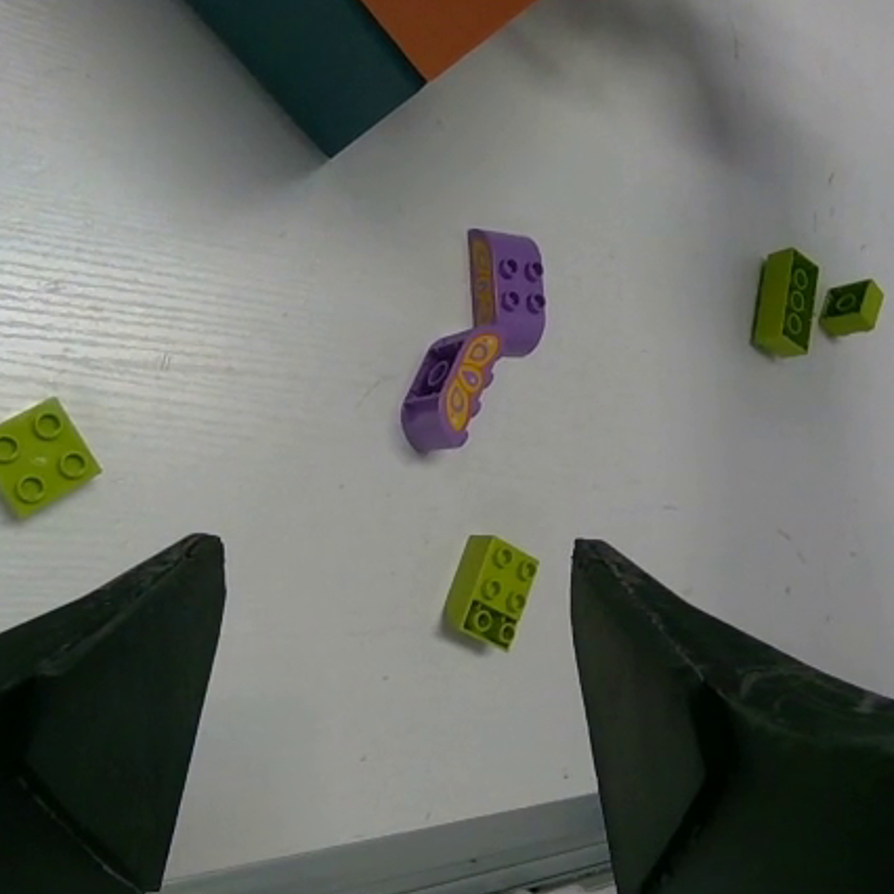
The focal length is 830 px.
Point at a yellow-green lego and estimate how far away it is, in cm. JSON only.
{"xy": [34, 456], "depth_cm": 28.2}
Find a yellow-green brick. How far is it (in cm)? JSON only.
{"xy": [785, 303], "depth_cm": 52.8}
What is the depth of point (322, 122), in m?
0.35
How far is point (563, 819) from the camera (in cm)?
43.1
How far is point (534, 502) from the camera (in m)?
0.43
